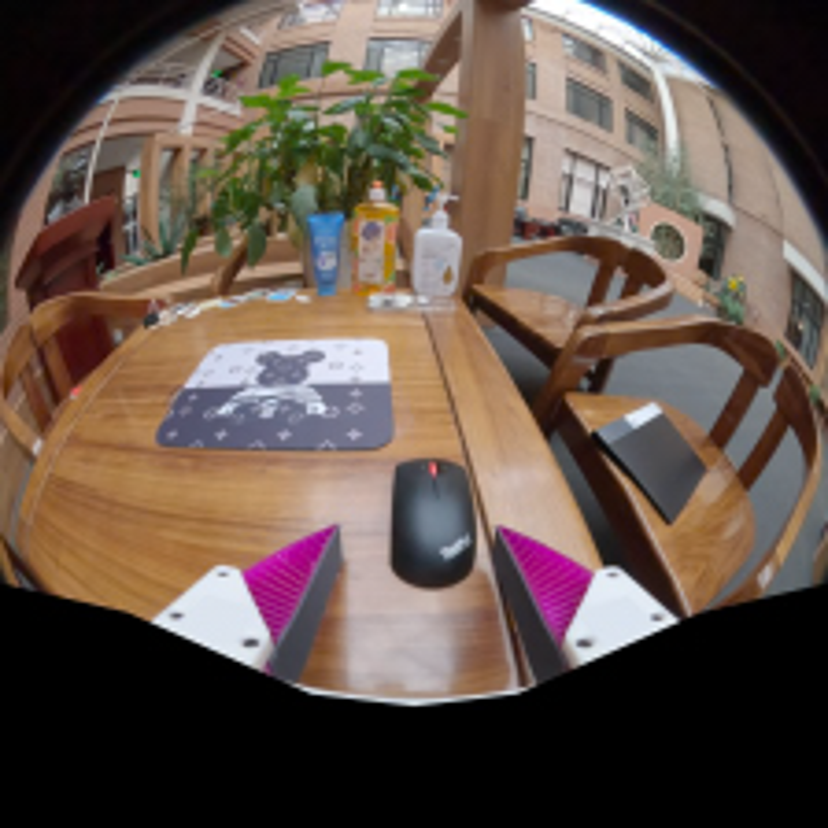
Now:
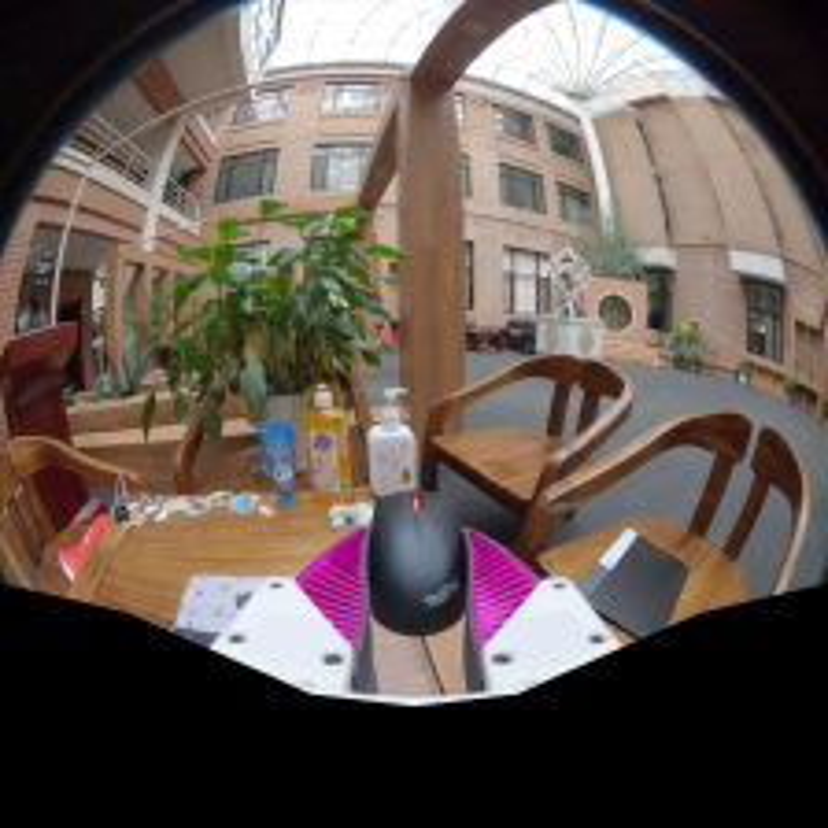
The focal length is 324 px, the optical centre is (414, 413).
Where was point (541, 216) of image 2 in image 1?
[606, 133]
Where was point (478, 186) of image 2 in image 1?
[543, 92]
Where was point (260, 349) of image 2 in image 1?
[312, 177]
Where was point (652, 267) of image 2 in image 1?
[710, 216]
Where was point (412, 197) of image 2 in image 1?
[474, 79]
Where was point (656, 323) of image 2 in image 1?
[706, 267]
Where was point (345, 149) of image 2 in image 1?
[403, 43]
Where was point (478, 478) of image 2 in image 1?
[514, 324]
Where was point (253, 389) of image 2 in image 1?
[302, 207]
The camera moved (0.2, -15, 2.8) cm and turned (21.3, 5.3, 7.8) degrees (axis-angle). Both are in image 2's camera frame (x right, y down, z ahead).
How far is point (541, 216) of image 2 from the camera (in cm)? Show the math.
In image 1: (606, 133)
Lens distortion: too large to triangulate
Depth by eye ≈ 711.1 cm
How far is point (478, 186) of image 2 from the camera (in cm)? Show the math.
In image 1: (543, 92)
Lens distortion: too large to triangulate
Depth by eye ≈ 652.7 cm
